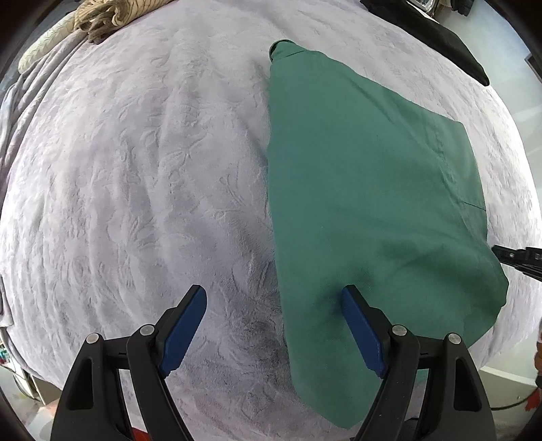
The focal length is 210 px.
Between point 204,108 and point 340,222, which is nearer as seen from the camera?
point 340,222

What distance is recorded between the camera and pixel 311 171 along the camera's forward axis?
0.142 meters

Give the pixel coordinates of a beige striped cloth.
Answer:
(108,13)

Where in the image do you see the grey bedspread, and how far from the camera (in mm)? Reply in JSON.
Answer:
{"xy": [142, 176], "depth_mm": 167}

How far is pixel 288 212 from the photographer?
0.466ft

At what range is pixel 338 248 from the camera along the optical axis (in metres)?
0.131

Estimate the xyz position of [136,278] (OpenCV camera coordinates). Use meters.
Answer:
(-0.114, 0.039, 0.148)

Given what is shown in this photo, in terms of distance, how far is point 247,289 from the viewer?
156 mm

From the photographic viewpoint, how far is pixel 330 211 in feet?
0.442

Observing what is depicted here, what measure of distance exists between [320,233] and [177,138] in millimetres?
158

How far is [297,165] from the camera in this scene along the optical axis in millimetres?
146

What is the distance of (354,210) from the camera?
0.134 meters

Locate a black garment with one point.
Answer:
(437, 34)

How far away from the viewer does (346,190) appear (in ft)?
0.449

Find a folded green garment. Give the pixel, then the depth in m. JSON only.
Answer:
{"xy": [366, 189], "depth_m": 0.137}

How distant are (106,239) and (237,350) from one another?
0.156 metres

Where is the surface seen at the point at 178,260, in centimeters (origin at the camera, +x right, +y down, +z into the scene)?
(-7.4, 2.2, 15.5)

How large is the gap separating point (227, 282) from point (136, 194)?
4.61 inches

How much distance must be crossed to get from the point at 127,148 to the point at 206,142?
93mm
